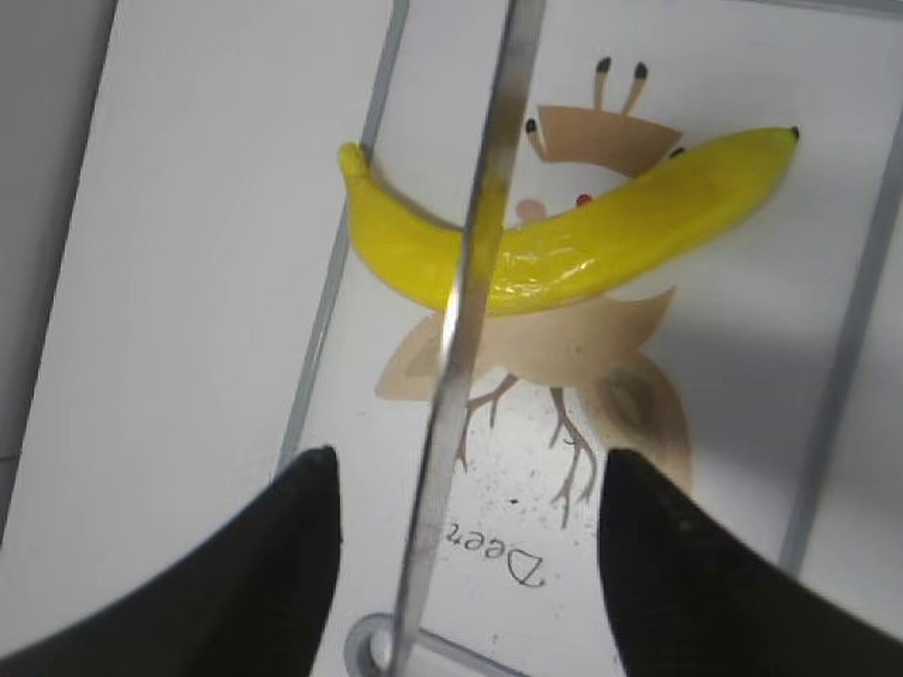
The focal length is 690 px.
Operator: Determine whether the banana at [562, 260] is within 4 in of the end-effector fingertips. (Y/N)
Robot: N.
Operator: does the blade at [518, 48] fall within 20 in of gripper tips
(Y/N)
Robot: Y.
